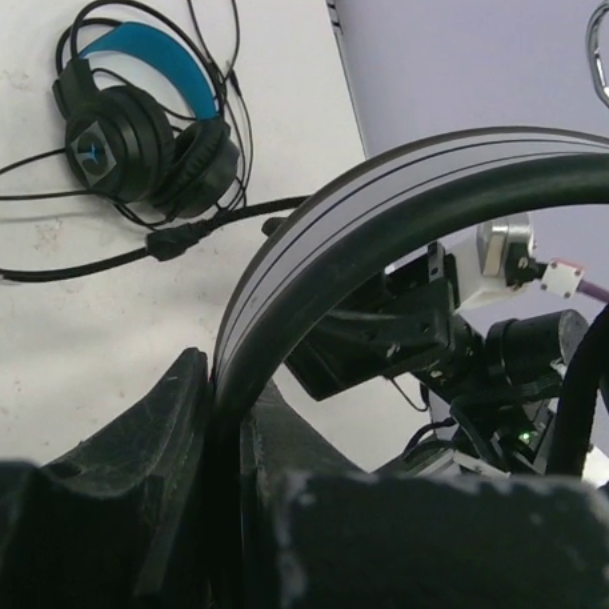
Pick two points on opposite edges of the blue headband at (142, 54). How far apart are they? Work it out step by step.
Real size ≈ 12.5 cm
Edge pixels: (103, 34), (212, 91)
Apparent size = √((212 − 103)² + (91 − 34)²) = 123 px
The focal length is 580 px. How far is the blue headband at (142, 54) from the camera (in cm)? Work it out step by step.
Depth = focal length × real size ÷ apparent size = 580 × 12.5 ÷ 123 = 58.9 cm
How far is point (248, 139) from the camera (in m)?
0.703
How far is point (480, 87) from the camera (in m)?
0.788
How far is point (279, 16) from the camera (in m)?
0.785
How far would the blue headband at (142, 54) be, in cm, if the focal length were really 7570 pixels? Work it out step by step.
Depth = focal length × real size ÷ apparent size = 7570 × 12.5 ÷ 123 = 769.3 cm
